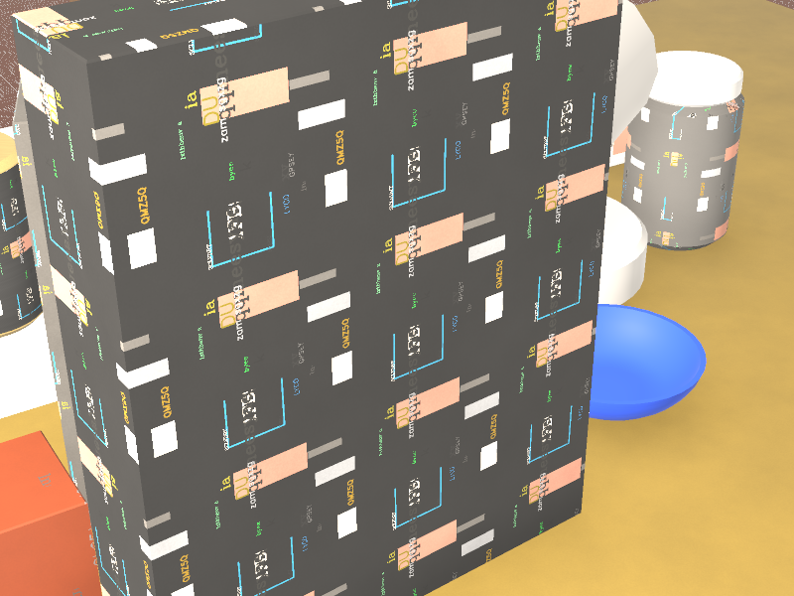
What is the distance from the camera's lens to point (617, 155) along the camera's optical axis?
39.48 inches

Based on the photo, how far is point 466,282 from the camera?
0.530m

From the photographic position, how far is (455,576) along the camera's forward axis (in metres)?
0.606

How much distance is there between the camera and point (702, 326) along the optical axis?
0.801 metres

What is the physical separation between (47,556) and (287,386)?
0.157 meters

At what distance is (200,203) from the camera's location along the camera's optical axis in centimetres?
43.6

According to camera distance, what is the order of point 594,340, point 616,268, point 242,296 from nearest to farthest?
point 242,296, point 594,340, point 616,268

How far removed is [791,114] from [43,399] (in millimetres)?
672

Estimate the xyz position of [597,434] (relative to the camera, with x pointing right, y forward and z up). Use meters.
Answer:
(0.108, 0.705, -0.073)

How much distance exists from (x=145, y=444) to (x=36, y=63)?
5.37 inches

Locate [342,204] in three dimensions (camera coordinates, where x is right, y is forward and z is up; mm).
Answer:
(-20, 473, 34)

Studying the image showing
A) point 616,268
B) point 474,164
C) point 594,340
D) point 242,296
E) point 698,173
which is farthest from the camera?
point 698,173

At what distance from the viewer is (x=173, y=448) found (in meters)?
0.472

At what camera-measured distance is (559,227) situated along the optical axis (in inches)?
21.68

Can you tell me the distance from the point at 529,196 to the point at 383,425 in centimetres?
11.1

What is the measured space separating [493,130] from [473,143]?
10 millimetres

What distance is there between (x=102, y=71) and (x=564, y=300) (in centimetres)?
25.0

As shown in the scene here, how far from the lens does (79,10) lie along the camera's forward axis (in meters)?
0.433

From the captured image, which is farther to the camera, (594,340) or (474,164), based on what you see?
(594,340)

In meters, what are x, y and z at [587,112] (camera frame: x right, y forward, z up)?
(0.077, 0.532, 0.075)

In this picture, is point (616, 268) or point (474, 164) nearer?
point (474, 164)

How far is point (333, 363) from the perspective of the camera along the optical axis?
50.3 centimetres
